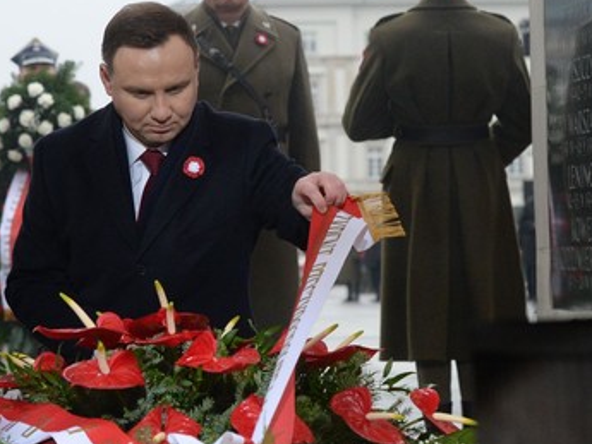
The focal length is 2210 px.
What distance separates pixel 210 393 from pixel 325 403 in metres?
0.31

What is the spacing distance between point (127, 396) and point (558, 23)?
3114 mm

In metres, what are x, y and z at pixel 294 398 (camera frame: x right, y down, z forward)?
(0.00, 0.43, 5.41)

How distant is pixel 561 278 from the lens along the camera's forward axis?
26.8ft

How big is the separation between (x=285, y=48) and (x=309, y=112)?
1.26 feet

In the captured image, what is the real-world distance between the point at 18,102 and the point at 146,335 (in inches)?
275

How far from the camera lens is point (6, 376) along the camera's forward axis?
5885mm

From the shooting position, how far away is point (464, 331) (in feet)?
33.8

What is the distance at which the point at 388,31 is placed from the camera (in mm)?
10021

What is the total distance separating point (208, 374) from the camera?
220 inches

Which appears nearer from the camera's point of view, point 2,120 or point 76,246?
point 76,246

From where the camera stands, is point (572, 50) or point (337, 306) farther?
point (337, 306)

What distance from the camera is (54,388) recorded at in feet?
18.5

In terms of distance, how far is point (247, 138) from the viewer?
20.4ft

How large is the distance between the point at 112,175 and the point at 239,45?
13.5 feet

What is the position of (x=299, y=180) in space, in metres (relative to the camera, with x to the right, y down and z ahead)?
(0.01, -0.11, 5.66)

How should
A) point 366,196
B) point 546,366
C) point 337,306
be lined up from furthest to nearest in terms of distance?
point 337,306 > point 366,196 > point 546,366

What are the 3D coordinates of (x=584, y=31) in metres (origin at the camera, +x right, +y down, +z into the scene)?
(1.01, -0.67, 7.71)

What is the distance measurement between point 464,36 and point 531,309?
23735 mm

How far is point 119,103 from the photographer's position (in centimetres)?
601

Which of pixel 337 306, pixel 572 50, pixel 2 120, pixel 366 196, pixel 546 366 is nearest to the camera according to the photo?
pixel 546 366

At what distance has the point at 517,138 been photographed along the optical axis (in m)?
10.1

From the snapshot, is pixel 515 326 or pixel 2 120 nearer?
pixel 515 326
